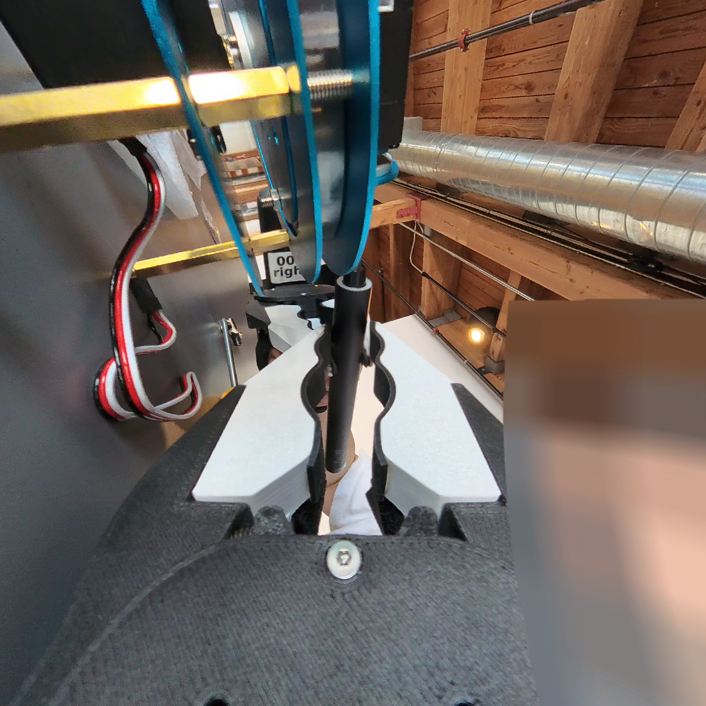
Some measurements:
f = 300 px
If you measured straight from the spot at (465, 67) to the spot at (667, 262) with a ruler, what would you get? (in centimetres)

227.5

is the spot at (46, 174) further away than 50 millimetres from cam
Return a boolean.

True

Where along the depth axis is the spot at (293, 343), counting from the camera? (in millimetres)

183

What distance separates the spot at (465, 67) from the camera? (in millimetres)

2461

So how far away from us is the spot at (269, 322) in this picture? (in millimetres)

204

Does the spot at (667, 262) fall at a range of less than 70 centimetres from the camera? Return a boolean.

False

